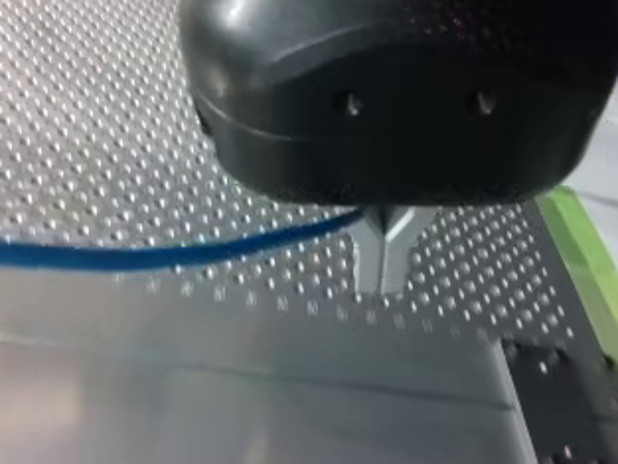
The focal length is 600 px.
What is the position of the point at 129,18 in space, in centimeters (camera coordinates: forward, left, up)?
(62.0, 18.0, 21.4)

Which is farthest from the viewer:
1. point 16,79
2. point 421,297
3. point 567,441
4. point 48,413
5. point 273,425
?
point 16,79

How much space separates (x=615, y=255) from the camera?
517mm

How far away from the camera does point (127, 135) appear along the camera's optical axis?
18.81 inches

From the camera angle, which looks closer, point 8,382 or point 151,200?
point 8,382

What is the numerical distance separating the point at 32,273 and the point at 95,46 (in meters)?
0.28

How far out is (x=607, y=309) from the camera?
455mm

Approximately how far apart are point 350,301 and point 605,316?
0.20 metres

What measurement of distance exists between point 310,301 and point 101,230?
142 mm

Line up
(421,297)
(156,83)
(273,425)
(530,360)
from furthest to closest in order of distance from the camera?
(156,83) → (421,297) → (530,360) → (273,425)

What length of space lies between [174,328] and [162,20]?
15.86 inches

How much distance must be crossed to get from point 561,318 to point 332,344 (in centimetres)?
18.5

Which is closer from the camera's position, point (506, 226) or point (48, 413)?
point (48, 413)

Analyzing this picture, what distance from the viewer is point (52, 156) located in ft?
1.44

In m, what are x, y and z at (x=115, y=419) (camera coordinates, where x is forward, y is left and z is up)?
(0.300, 0.096, -0.093)

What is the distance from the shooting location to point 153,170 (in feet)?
1.48

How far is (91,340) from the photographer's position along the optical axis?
33.1 cm

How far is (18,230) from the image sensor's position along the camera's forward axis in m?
0.38

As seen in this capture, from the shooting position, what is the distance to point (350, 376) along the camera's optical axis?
0.35m

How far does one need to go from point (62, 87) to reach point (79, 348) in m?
0.26

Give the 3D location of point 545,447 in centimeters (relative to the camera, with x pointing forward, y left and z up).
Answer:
(34.1, -13.8, -12.5)

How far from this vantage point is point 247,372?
33.8 cm

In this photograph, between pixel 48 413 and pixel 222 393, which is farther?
pixel 222 393
